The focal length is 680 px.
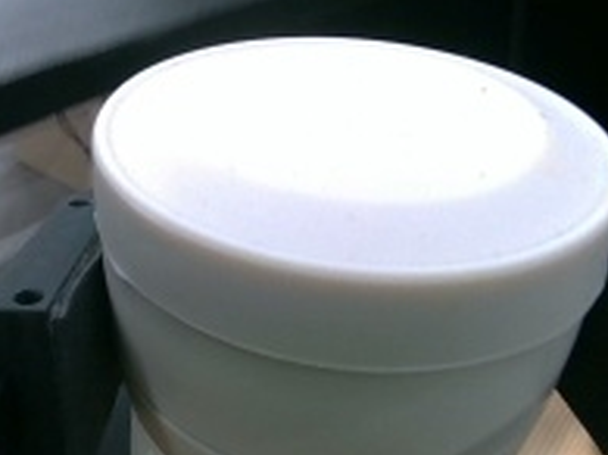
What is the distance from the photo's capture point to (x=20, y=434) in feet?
0.246

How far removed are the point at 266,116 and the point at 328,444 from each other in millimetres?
36

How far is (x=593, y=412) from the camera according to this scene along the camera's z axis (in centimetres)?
8.8

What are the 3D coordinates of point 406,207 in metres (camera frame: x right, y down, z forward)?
(0.010, -0.002, 0.065)

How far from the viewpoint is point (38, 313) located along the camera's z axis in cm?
7.0

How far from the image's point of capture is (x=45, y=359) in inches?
2.82

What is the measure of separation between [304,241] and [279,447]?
0.023 metres

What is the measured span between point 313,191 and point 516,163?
0.023 m

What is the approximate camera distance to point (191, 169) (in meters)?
0.068

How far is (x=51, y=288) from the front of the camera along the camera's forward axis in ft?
0.242

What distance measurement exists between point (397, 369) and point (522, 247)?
0.051ft

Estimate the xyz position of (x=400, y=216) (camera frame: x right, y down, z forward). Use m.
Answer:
(0.009, -0.001, 0.064)

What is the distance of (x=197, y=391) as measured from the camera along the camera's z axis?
0.069 metres

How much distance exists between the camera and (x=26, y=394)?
0.073 m

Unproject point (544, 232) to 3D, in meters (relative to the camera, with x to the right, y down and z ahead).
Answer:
(0.022, 0.000, 0.064)

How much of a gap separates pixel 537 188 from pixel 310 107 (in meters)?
0.027

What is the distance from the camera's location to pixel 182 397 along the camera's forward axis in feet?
0.235
